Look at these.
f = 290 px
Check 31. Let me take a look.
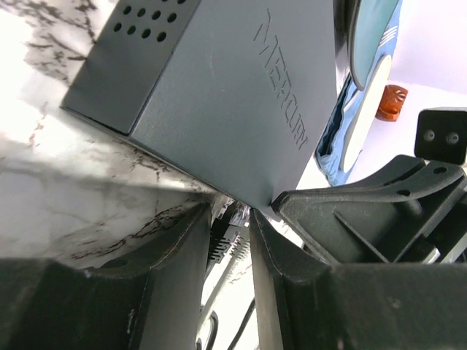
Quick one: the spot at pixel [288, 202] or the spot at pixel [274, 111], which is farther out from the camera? spot at pixel [288, 202]
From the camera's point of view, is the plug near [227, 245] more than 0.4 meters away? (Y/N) N.
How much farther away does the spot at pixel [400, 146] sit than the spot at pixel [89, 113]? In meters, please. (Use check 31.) 0.627
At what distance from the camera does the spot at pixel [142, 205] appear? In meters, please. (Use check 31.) 0.109
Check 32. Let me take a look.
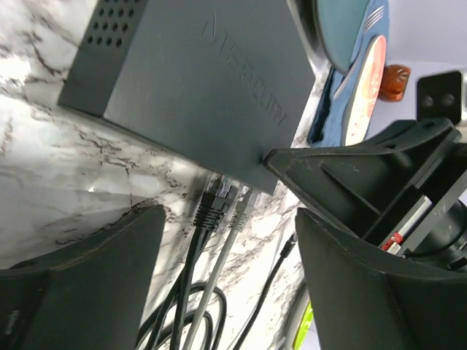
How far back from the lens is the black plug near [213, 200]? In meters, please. 0.165
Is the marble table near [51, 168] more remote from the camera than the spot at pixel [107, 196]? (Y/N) N.
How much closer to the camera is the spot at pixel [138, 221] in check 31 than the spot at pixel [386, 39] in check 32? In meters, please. 0.401
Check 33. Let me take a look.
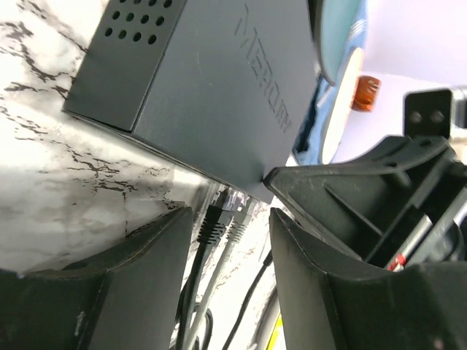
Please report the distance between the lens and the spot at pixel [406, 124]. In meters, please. 0.242
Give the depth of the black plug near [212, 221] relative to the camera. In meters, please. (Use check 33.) 0.155
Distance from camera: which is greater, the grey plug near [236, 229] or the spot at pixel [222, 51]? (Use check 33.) grey plug near [236, 229]
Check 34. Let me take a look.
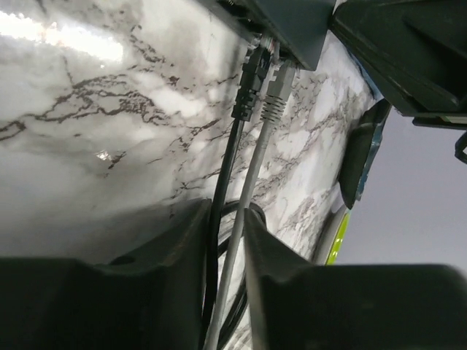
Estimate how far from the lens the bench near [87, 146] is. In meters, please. 0.084
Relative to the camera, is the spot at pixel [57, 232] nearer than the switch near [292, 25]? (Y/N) Y.
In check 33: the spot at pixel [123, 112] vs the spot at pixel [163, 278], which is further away spot at pixel [163, 278]
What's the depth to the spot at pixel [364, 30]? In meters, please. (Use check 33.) 0.466
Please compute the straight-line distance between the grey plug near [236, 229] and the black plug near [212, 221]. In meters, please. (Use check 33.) 0.042
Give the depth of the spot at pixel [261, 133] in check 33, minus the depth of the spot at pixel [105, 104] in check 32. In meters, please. 0.057
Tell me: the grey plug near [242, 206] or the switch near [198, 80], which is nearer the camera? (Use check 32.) switch
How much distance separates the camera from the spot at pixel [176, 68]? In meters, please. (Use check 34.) 0.104
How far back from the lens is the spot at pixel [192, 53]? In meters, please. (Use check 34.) 0.108
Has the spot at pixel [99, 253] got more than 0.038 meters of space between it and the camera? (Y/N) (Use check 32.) Y.
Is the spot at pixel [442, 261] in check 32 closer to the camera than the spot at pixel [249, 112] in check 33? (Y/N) N.
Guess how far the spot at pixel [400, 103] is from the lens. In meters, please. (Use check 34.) 0.176
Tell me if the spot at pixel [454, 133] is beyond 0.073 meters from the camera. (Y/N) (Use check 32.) Y.
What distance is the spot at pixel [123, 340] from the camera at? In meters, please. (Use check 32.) 0.111
